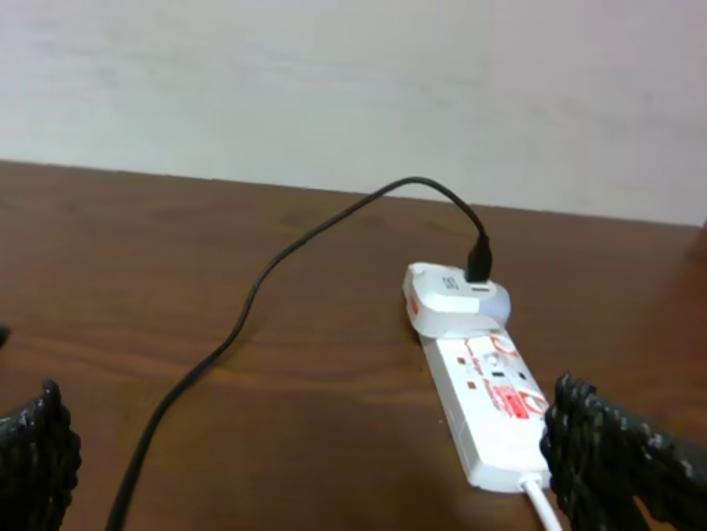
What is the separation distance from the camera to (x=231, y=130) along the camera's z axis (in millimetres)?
571

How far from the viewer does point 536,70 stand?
571mm

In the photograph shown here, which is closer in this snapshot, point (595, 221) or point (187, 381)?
point (187, 381)

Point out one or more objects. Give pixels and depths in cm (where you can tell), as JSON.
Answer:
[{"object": "socket", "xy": [497, 401], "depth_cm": 31.0}, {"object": "charger", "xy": [257, 292]}, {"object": "white wall", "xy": [279, 74], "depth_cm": 54.3}, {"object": "brown table", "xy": [205, 208], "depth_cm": 53.1}]

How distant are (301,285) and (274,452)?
0.586 ft

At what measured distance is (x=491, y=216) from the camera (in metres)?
0.630

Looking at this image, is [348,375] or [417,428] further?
[348,375]

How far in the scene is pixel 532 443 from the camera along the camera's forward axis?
28.7 centimetres

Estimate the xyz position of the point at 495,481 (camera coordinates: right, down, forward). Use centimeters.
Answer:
(7.9, 12.2, 28.0)

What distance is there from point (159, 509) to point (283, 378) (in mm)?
117

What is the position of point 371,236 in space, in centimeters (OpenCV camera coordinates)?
(1.9, -3.2, 53.3)

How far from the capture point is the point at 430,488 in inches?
10.96

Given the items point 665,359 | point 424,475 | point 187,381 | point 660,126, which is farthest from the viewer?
point 660,126

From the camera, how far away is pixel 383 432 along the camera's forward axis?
306mm

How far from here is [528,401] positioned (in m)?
0.315

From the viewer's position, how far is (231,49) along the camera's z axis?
52.3 centimetres

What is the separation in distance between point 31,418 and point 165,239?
408 millimetres

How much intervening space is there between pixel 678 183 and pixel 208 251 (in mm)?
605
